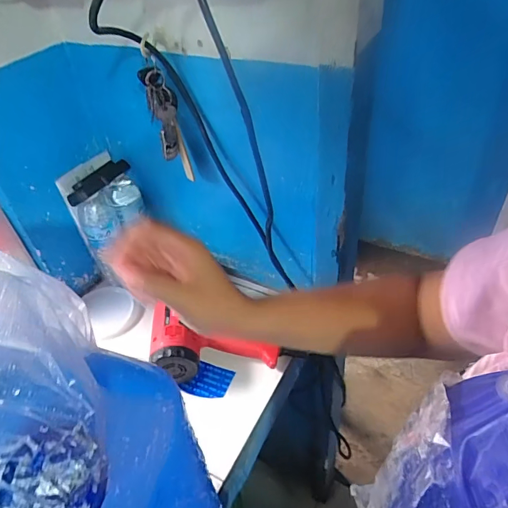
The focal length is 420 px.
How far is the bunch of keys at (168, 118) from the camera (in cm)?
57.9
